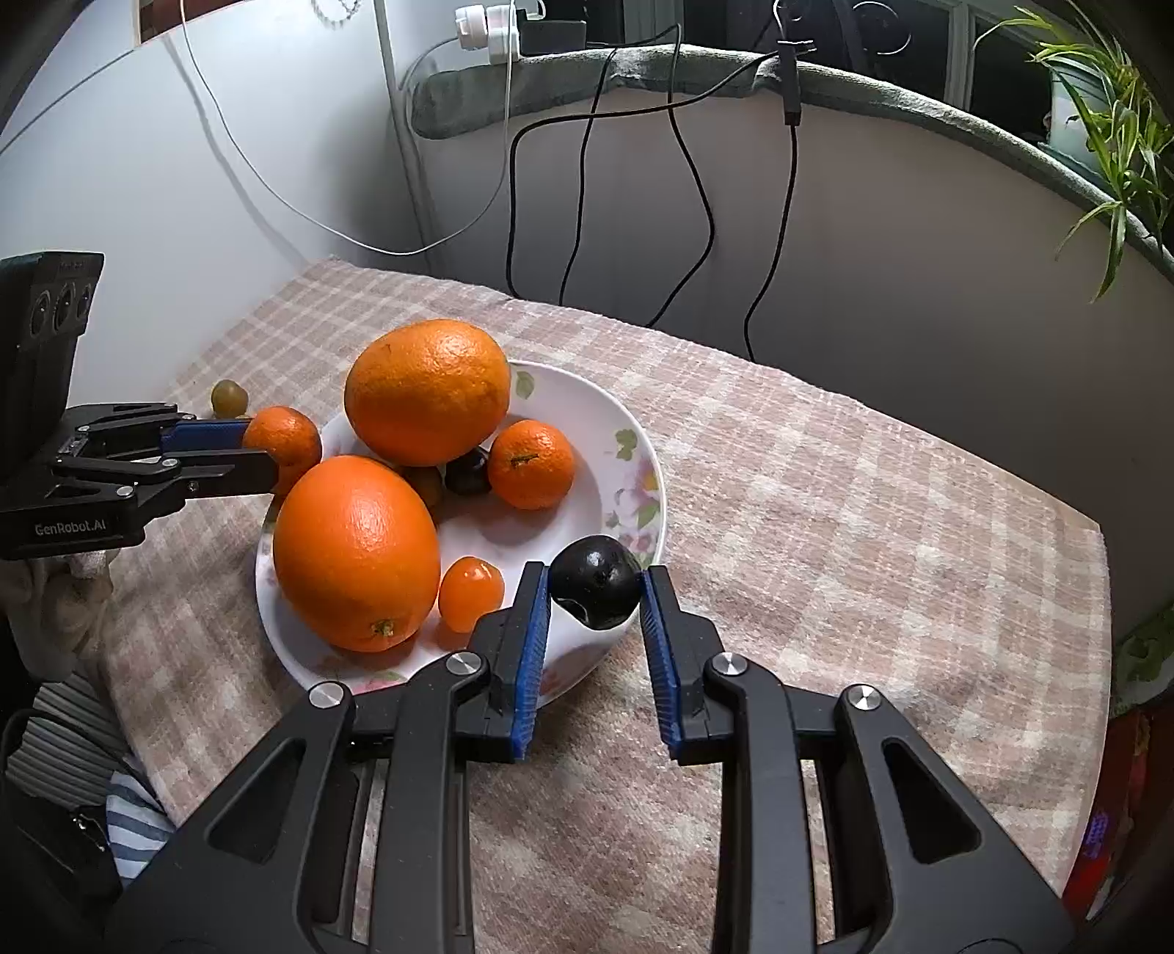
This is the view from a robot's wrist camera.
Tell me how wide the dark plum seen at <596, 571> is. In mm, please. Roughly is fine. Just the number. 24
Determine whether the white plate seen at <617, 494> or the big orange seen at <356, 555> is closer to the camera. big orange
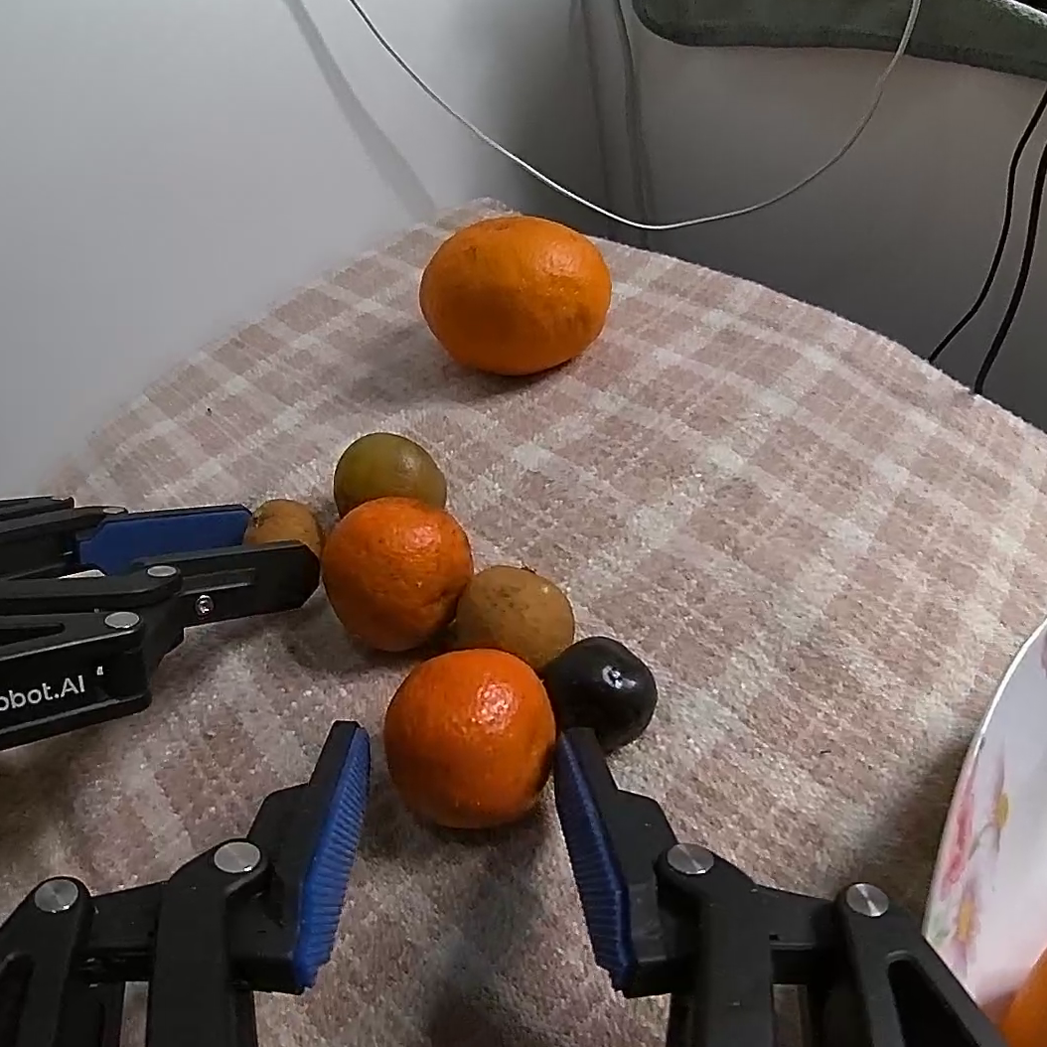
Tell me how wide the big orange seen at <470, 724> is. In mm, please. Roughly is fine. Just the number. 34
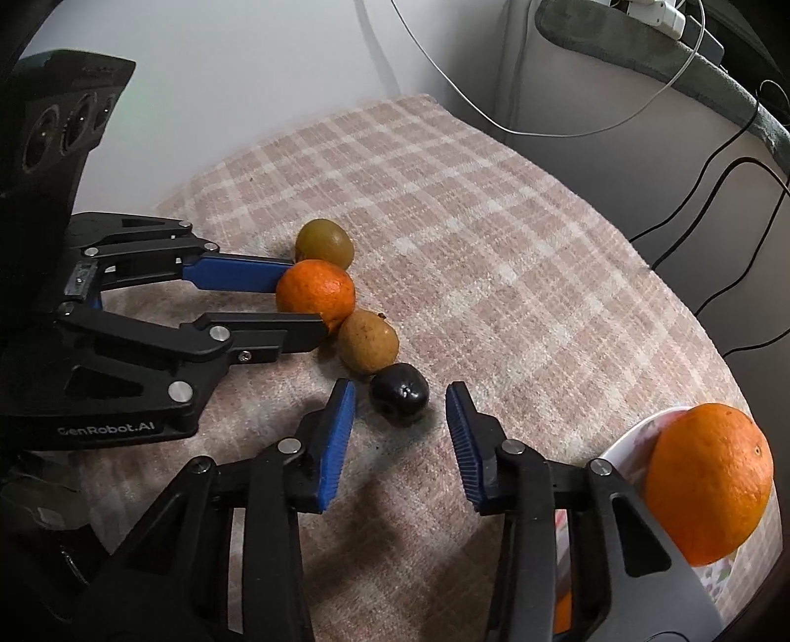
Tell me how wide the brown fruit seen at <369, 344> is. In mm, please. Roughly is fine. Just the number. 26
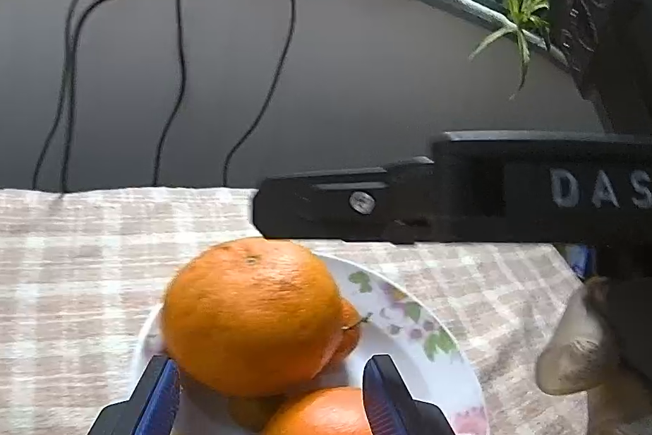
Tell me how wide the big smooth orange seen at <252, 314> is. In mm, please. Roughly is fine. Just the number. 71
